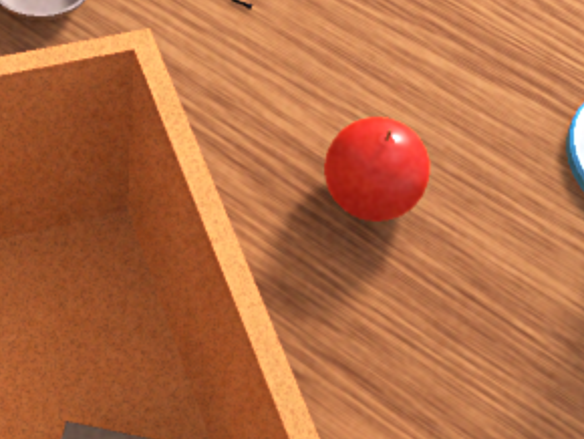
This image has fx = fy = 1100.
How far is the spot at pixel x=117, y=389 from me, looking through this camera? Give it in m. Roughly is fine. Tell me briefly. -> Around 0.69 m.
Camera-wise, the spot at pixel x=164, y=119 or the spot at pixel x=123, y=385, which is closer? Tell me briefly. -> The spot at pixel x=164, y=119 is closer.
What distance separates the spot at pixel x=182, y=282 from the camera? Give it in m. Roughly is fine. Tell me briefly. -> Maybe 0.65 m.
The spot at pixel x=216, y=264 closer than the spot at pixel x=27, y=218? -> yes
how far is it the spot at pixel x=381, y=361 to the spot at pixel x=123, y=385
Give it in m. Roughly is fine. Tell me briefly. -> ~0.17 m
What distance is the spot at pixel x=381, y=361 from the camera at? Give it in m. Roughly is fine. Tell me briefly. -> About 0.73 m.
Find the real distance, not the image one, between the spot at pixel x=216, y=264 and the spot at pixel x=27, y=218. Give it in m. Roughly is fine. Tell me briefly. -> roughly 0.22 m
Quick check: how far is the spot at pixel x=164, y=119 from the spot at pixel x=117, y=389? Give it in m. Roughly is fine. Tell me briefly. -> 0.19 m
